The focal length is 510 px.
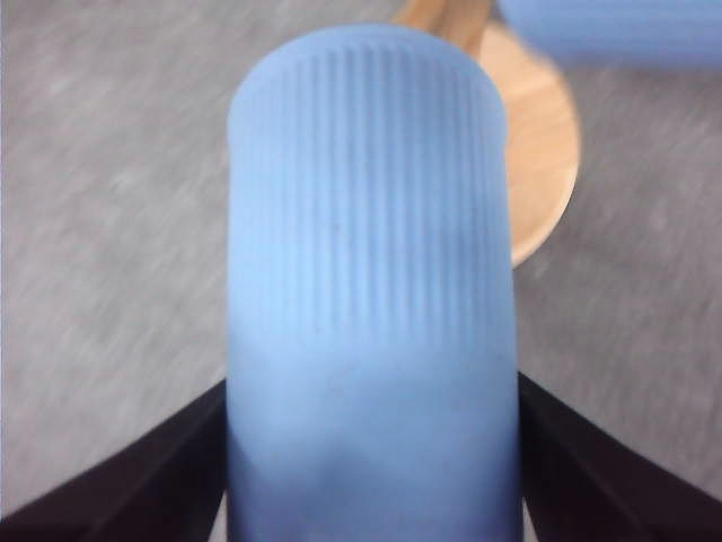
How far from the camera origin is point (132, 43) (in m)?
0.309

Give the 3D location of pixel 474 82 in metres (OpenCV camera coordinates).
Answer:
(0.021, -0.038, 0.104)

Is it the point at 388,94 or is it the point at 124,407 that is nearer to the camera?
the point at 388,94

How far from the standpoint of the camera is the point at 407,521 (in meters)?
0.083

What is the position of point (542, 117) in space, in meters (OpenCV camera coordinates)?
(0.089, -0.079, 0.267)

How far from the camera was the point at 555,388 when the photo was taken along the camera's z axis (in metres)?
0.255

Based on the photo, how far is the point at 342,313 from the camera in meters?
0.088

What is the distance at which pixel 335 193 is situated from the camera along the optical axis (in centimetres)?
9.1

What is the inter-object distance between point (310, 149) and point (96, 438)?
24.7cm

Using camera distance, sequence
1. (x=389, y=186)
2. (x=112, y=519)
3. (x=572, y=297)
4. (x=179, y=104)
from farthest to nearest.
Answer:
1. (x=179, y=104)
2. (x=572, y=297)
3. (x=389, y=186)
4. (x=112, y=519)

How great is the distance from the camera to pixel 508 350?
10.0 cm

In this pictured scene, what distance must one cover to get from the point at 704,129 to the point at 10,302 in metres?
0.390

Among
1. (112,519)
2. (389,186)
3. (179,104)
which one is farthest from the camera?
(179,104)

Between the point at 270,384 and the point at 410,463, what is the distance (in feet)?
0.091

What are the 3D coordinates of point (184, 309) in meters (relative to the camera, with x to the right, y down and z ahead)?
(-0.101, 0.022, 0.278)

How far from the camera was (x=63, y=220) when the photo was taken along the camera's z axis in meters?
0.293

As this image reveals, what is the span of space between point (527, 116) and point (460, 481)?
22.5 centimetres

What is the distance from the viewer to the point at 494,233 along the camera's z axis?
0.101m

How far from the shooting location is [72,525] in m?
0.068

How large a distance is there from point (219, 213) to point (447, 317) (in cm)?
22.3

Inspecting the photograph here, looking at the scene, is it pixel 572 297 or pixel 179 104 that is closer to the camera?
pixel 572 297

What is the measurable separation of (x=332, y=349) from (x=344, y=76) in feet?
0.164

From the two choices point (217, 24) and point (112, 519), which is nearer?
point (112, 519)
